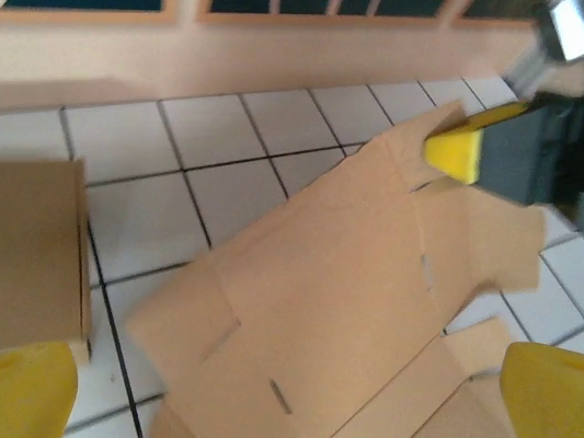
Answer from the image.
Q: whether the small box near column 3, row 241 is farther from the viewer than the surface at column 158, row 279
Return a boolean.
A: False
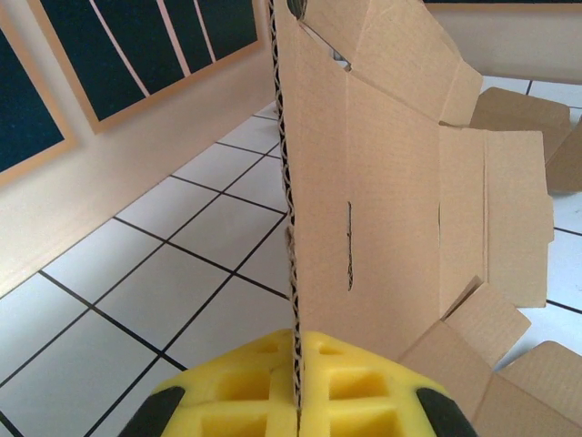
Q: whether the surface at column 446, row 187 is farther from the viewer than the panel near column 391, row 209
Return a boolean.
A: True
